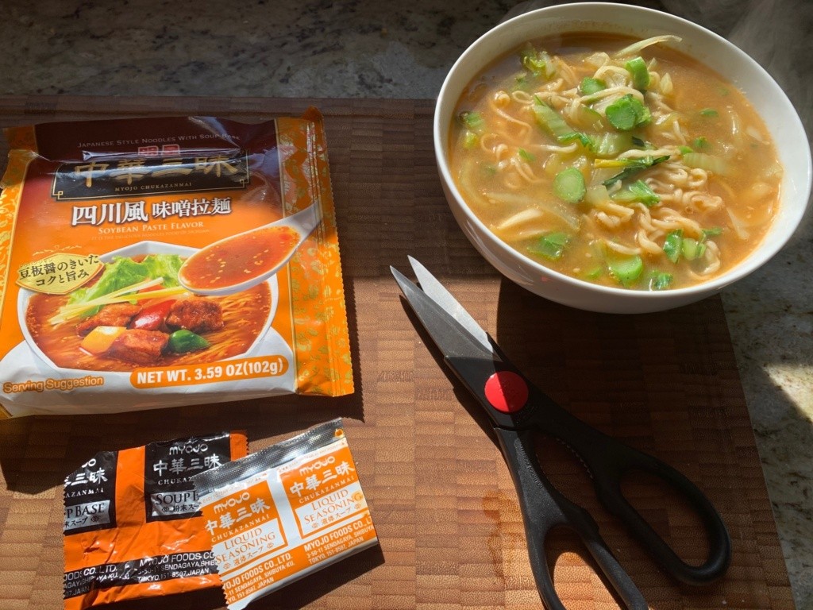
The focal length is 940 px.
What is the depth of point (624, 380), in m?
0.468
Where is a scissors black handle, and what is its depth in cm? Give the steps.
Position in the image: (603, 475)
Edge pixels: (446, 360), (722, 573)
Span in the image = √((722 - 446)² + (573 - 360)²) = 349 px
True span ≈ 16.0 cm
Distance from the camera = focal length × true span / span in the image = 940 × 16.0 / 349 = 43.1 cm
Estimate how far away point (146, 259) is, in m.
0.481
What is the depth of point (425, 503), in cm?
44.1
